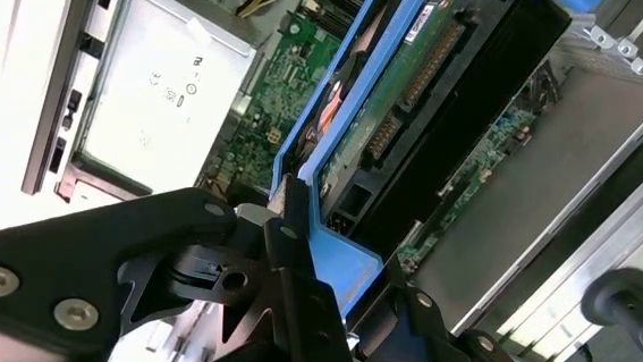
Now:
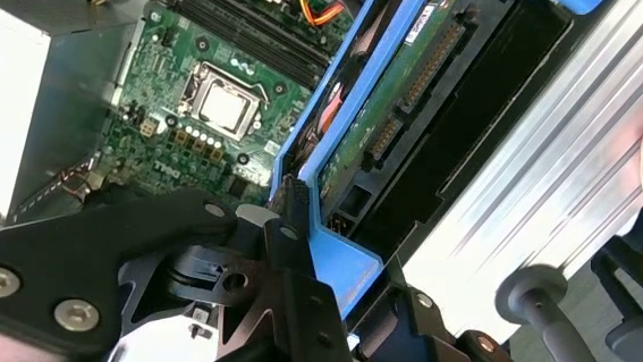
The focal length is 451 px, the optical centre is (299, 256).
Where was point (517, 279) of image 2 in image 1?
[604, 282]
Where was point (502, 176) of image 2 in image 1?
hidden
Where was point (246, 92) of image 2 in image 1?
hidden
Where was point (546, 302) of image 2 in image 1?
[637, 303]
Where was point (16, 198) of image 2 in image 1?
hidden
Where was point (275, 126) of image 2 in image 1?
hidden
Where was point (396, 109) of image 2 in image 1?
moved
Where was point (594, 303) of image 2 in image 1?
hidden
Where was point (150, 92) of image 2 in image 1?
[278, 101]
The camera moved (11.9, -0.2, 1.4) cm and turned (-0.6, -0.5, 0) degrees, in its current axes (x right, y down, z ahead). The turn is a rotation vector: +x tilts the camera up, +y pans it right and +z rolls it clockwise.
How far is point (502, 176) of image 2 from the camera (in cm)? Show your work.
In image 1: hidden, so can't triangulate
Depth ≈ 45.8 cm
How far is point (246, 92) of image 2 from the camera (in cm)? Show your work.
In image 1: hidden, so can't triangulate
Depth ≈ 39.9 cm
